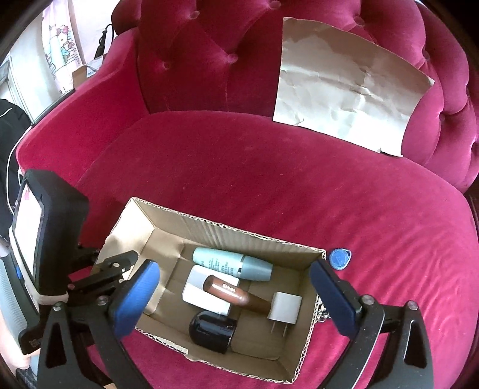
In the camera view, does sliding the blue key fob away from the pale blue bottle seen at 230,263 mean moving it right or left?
right
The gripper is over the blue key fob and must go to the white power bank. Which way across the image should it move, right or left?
left
